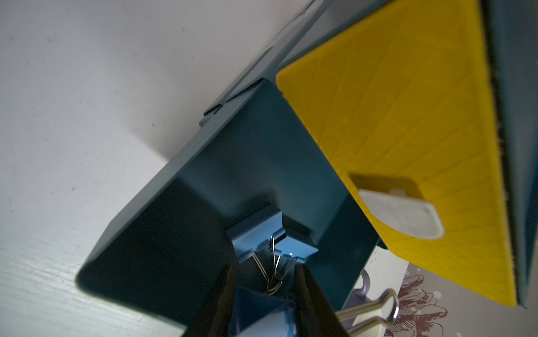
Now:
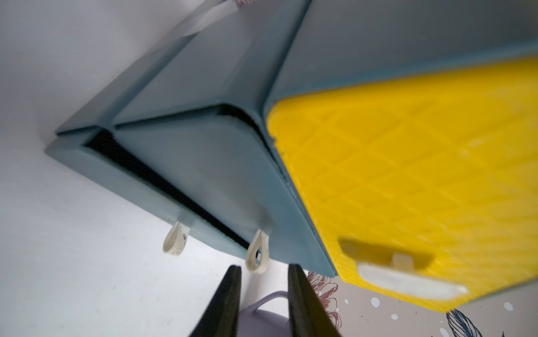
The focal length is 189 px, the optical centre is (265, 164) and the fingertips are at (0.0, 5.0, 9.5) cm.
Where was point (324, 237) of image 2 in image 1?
[338, 173]
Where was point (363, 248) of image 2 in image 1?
[368, 182]
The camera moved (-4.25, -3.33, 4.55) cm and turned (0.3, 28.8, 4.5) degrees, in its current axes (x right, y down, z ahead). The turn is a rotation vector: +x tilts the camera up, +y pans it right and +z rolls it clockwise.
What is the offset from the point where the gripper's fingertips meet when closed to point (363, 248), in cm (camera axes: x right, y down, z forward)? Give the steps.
Same point in image 1: (368, 182)
Lens distortion: small
With the camera's turn undone = (368, 182) rotated by (-0.3, -28.8, -4.5) degrees = (265, 177)
Disparity in x = 265 - 363 = -98 px
Pixels from centre = 265 - 265 = 0 px
Depth = (focal length * move right - pixels from centre * move ahead) / disparity = (189 * (-4.25) - 0 * 4.55) / (-98) = (-803.25 - 0) / (-98) = -803.25 / (-98) = 8.2 cm
Right of the camera ~ 4.3 cm
Down from the camera ~ 3.4 cm
From the fingertips = (right, down, depth) - fingertips = (4.3, 3.4, 8.2) - (0.0, 5.0, 9.5) = (4.3, -1.6, -1.3) cm
Would the fingertips close on that exact spot? no
